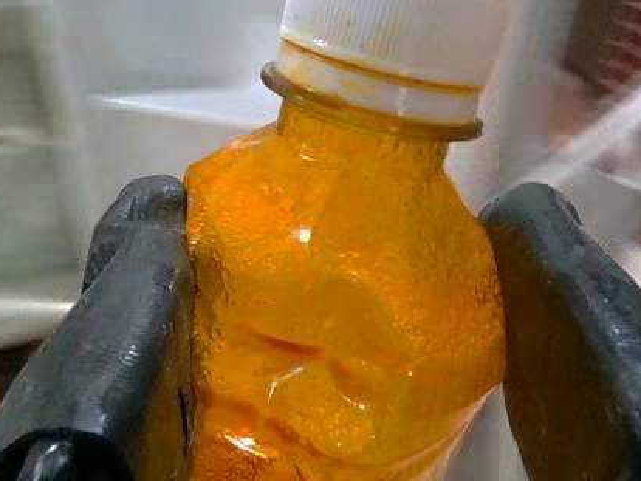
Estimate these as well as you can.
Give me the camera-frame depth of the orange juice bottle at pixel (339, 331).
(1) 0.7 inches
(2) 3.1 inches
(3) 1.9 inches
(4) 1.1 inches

(2) 3.1 inches

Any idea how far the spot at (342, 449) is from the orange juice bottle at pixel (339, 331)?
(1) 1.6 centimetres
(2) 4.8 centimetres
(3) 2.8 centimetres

(1) 1.6 centimetres

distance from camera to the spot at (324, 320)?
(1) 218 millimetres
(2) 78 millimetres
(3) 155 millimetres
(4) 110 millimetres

(2) 78 millimetres

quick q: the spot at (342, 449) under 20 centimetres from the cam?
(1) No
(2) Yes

(2) Yes

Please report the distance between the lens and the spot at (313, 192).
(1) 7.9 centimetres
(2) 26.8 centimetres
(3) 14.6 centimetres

(1) 7.9 centimetres

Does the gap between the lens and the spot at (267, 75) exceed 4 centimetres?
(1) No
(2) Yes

(2) Yes

